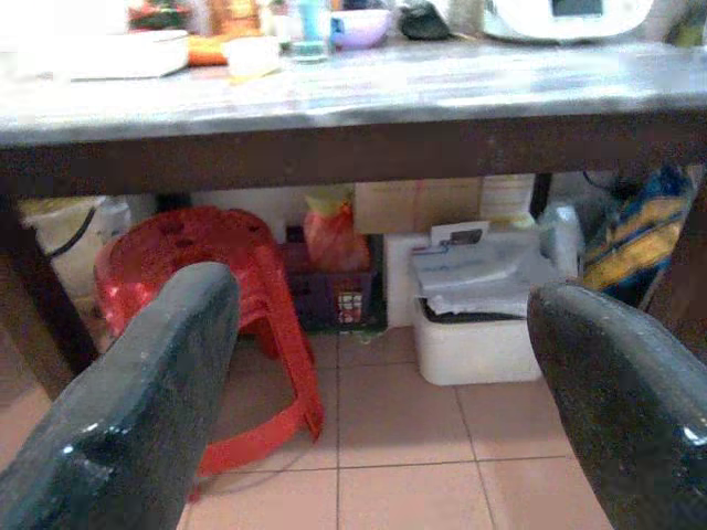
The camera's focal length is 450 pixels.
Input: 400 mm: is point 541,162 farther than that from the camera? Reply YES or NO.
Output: YES
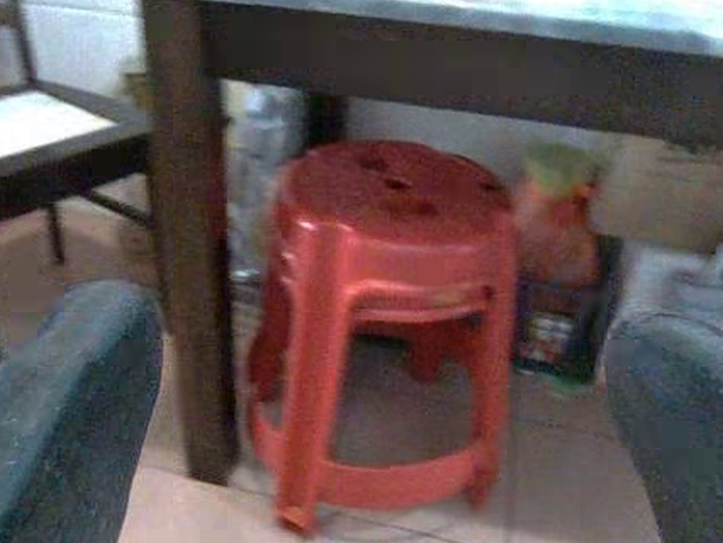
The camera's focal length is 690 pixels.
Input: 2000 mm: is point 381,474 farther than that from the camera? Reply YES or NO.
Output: NO
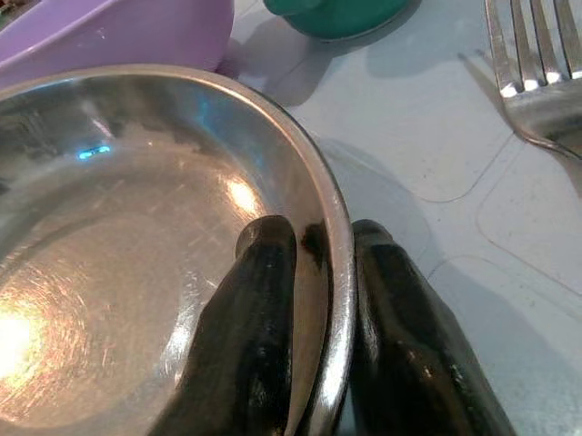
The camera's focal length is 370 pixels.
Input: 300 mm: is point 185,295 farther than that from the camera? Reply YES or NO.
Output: NO
